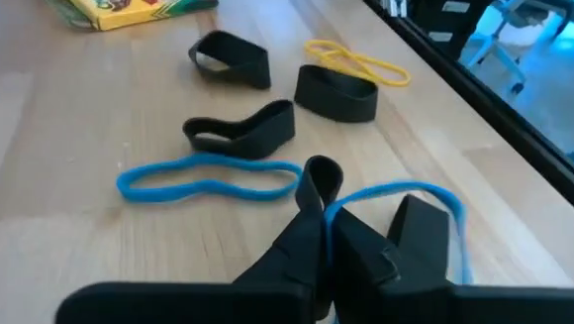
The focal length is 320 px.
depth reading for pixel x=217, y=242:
12.8 centimeters
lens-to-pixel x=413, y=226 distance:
13.0 centimeters
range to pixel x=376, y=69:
24.9 centimeters
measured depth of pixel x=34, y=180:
13.3 centimeters
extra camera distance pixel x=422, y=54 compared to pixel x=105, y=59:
9.1 centimeters
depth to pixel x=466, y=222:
15.7 centimeters
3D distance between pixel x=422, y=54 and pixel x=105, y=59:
25.5 centimeters
